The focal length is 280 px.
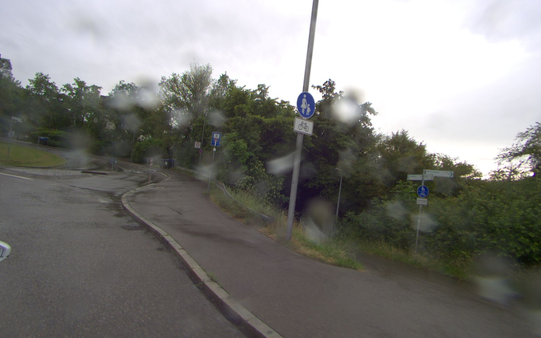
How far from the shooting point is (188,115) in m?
39.6

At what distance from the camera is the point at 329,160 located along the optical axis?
21599 mm

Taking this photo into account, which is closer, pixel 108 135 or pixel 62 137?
pixel 62 137

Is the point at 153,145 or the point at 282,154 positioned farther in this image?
the point at 153,145

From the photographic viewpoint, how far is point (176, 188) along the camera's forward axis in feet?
51.8

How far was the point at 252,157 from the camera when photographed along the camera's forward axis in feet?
45.1

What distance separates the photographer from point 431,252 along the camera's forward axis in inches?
362

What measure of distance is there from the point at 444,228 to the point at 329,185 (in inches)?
347

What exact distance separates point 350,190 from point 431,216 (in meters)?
6.60

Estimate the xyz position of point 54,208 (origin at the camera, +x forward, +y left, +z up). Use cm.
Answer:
(742, 581, -80)

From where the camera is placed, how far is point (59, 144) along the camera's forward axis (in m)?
55.9

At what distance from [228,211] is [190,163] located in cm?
2959

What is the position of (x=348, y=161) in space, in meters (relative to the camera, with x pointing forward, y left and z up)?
(16.42, -4.56, 0.85)

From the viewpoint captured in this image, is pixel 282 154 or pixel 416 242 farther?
pixel 282 154

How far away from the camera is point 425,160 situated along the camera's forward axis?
577 inches

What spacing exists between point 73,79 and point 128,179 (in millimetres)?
63549

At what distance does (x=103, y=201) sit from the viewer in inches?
378

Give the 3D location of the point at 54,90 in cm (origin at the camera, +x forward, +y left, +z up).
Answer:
(6384, 4987, 1894)

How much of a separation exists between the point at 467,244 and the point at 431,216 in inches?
82.9

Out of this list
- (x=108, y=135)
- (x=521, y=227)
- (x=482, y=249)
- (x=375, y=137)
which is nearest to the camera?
(x=521, y=227)

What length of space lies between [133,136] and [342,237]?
52.0m

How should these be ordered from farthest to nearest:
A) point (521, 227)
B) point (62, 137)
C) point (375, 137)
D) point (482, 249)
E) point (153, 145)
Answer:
point (62, 137) > point (153, 145) > point (375, 137) > point (482, 249) > point (521, 227)

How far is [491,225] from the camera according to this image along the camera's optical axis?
26.1 feet
